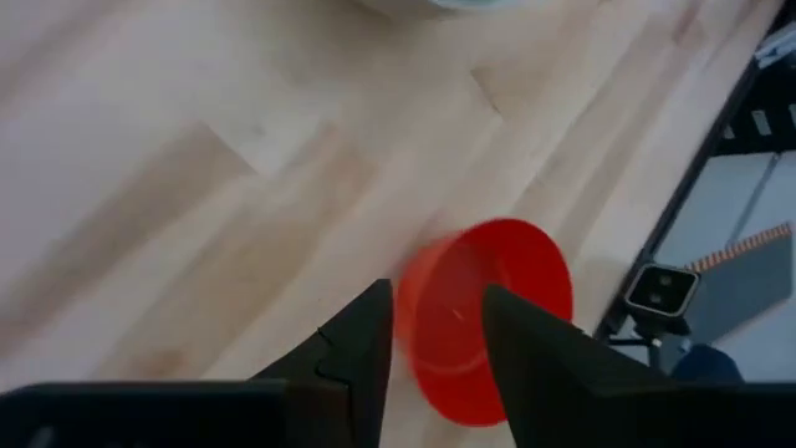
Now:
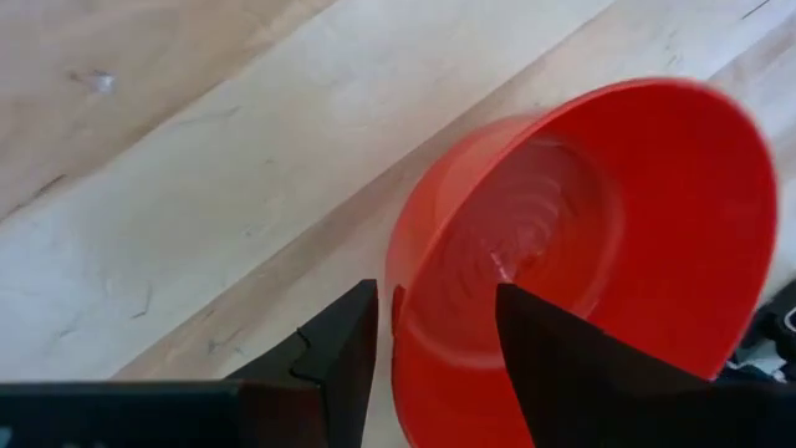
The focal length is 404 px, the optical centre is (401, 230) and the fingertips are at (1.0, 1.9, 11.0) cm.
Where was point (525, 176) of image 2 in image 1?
[455, 268]
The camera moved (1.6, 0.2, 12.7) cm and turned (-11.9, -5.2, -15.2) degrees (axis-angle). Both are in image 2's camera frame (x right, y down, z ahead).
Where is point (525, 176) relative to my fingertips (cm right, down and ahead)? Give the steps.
Same point in image 1: (455, 268)
Lens distortion: small
Corrected for the turn = (455, 268) rotated by (11.9, 5.2, 15.2) degrees = (492, 203)
Disparity in x = 492 - 525 = -33 px
Pixels from centre = 492 - 401 = 91 px
Depth = (focal length × move right - pixels from centre × move ahead) / disparity = (404 × 1.6 - 91 × 12.7) / (-33) = (646.4 - 1155.7) / (-33) = -509.3 / (-33) = 15.4 cm
Right of the camera = (x - centre x) × depth / focal length = (525 - 401) × 15.4 / 404 = 4.7 cm
Down from the camera = (y - centre y) × depth / focal length = (176 - 230) × 15.4 / 404 = -2.1 cm
Offset = (right, down, depth) - fingertips = (4.7, -2.1, 15.4) - (1.0, 1.9, 11.0) = (3.7, -4.0, 4.4) cm
Is that point where the fingertips would close? no
